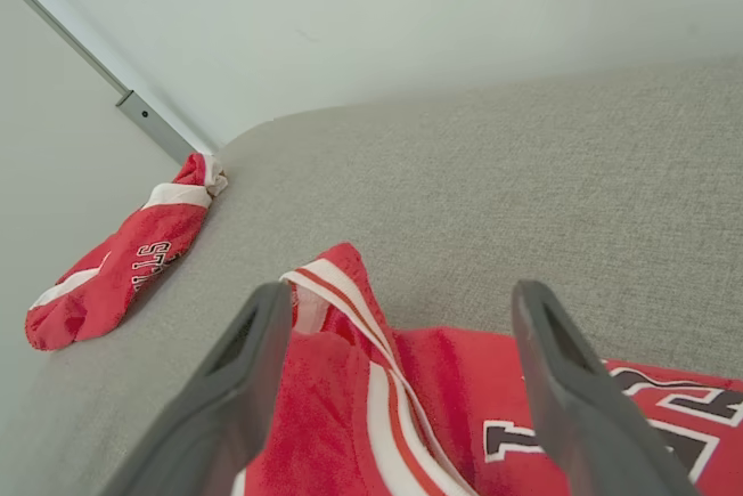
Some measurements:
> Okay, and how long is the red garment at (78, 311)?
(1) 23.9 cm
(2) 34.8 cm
1
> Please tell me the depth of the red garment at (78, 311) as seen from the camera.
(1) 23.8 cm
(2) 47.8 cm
2
